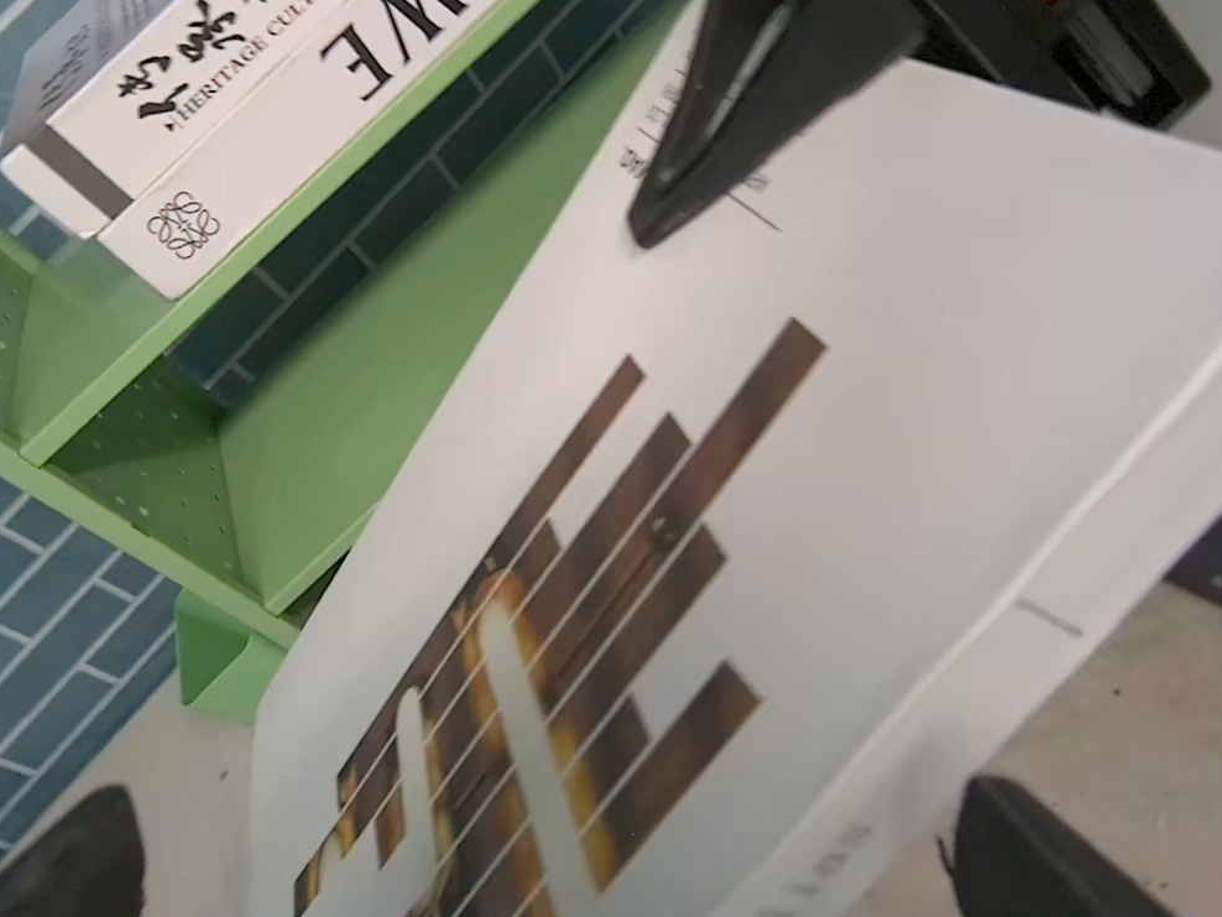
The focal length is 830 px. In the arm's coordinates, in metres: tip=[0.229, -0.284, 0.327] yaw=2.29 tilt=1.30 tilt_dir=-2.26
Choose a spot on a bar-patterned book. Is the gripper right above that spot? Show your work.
Bar-patterned book: at (158, 53)
Where the gripper would land: (685, 914)
Gap right in the picture: about -0.151 m
Gap up in the picture: about 0.272 m
Picture right, in the arm's axes = (cos(yaw), sin(yaw)) = (cos(2.29), sin(2.29)) = (-0.659, 0.752)
Picture up, in the arm's axes = (-sin(yaw), cos(yaw)) = (-0.752, -0.659)
Move = gap right * picture right + gap up * picture up = -0.151 * (-0.659, 0.752) + 0.272 * (-0.752, -0.659) = (-0.105, -0.293) m
Goal = tip + move = (0.229, -0.284) + (-0.105, -0.293) = (0.124, -0.577) m
Length of the move = sqrt((-0.105)^2 + (-0.293)^2) = 0.311 m
Lined up (within 0.02 m)? 0.311 >= 0.02, so no
